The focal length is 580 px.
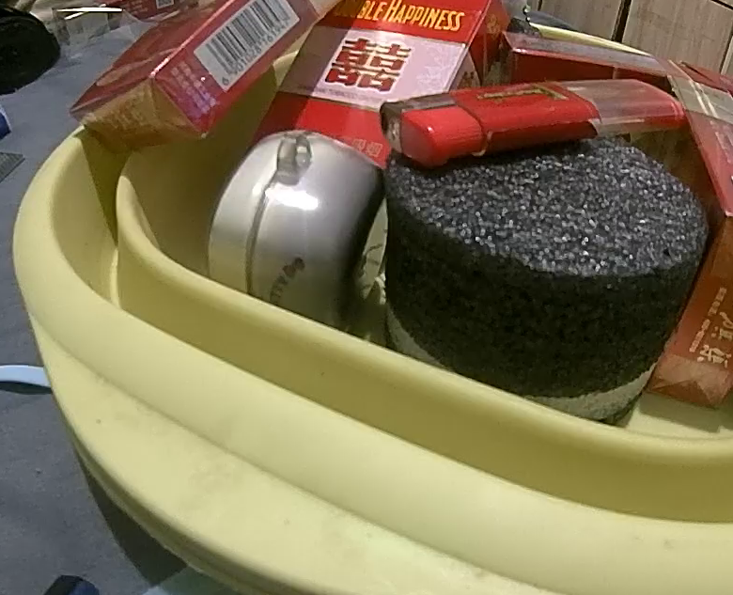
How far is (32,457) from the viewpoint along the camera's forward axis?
11.4 centimetres

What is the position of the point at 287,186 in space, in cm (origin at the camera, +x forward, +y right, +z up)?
(10.9, -1.5, 2.2)

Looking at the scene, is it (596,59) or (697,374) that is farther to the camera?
(596,59)

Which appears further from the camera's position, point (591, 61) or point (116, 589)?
point (591, 61)

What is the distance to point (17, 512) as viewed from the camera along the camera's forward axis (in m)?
0.10

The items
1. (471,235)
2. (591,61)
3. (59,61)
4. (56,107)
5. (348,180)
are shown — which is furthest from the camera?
(59,61)

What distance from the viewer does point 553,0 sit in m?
1.74

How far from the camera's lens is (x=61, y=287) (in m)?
0.10

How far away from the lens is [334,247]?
109 mm

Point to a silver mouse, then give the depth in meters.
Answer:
(291, 220), 0.107 meters

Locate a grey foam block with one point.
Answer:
(540, 272)

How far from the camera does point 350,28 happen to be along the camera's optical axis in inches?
6.31

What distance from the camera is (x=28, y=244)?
0.11 meters

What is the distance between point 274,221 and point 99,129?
0.07 m

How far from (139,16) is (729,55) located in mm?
1596

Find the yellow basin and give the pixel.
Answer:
(446, 554)

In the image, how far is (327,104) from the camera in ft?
0.49

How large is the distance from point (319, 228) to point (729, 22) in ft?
5.75

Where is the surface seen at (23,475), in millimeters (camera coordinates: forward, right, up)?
(111, -79, -37)

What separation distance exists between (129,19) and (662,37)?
64.30 inches

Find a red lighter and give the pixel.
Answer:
(531,117)
